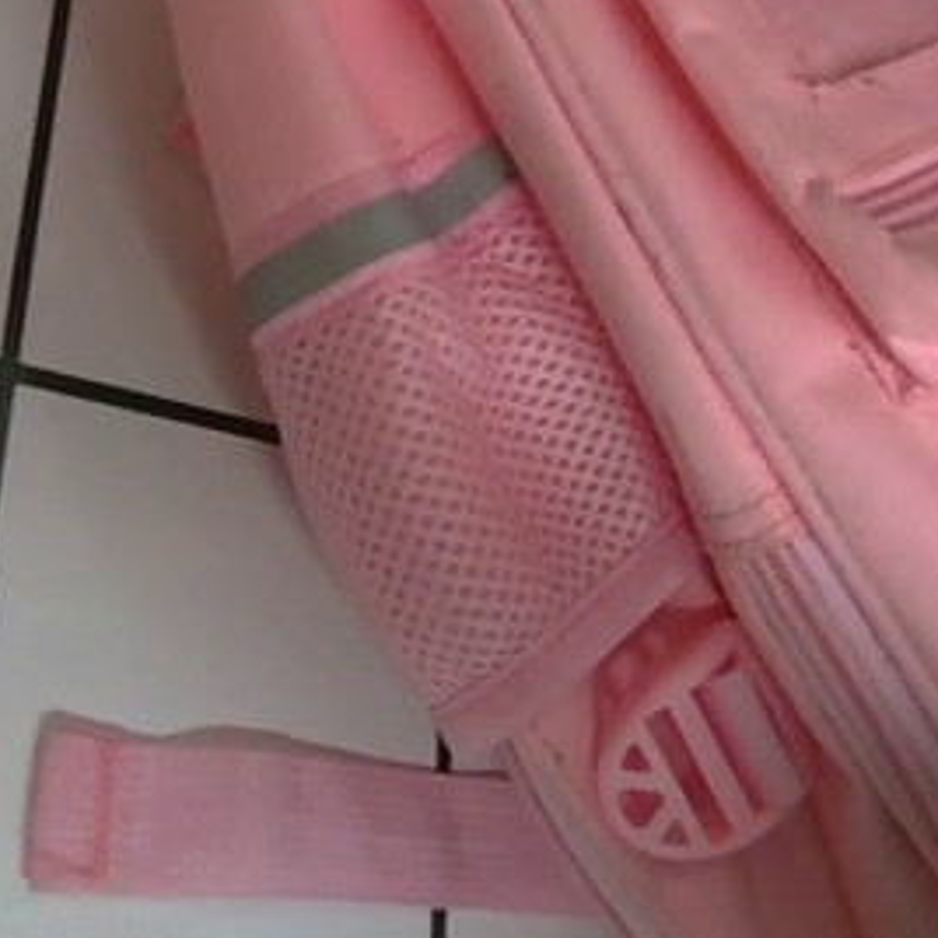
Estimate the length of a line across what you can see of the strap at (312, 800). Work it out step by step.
Actual size ≈ 2.7 cm
Endpoints: (305, 900), (316, 746)
Size in the image = √((316 - 305)² + (900 - 746)²) = 154 px
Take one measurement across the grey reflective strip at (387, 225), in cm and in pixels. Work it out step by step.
Actual size ≈ 4.9 cm
Endpoints: (243, 303), (508, 161)
Size in the image = √((508 - 243)² + (303 - 161)²) = 301 px
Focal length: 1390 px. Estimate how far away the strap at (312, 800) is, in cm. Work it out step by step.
Distance from the camera = focal length × actual size / size in the image = 1390 × 2.7 / 154 = 24.4 cm
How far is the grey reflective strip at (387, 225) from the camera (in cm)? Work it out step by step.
Distance from the camera = focal length × actual size / size in the image = 1390 × 4.9 / 301 = 22.6 cm
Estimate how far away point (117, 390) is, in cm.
25.9
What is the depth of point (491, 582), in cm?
22.4
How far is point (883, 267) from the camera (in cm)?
20.5
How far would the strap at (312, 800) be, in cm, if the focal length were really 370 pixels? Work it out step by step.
Distance from the camera = focal length × actual size / size in the image = 370 × 2.7 / 154 = 6.5 cm
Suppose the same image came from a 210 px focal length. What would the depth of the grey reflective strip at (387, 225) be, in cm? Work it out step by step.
Distance from the camera = focal length × actual size / size in the image = 210 × 4.9 / 301 = 3.4 cm
